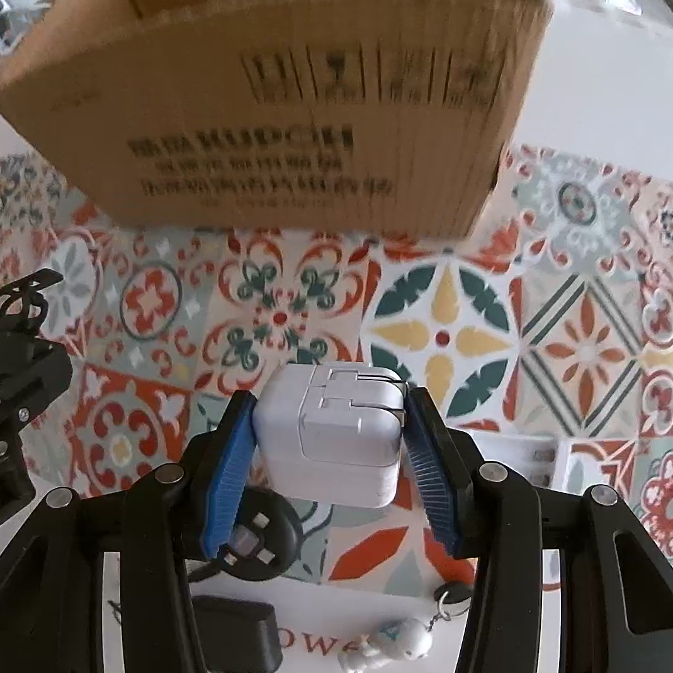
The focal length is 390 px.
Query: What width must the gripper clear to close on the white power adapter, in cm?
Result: 3.9
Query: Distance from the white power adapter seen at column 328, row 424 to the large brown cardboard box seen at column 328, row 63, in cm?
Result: 10.5
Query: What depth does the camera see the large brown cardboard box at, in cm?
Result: 10.4
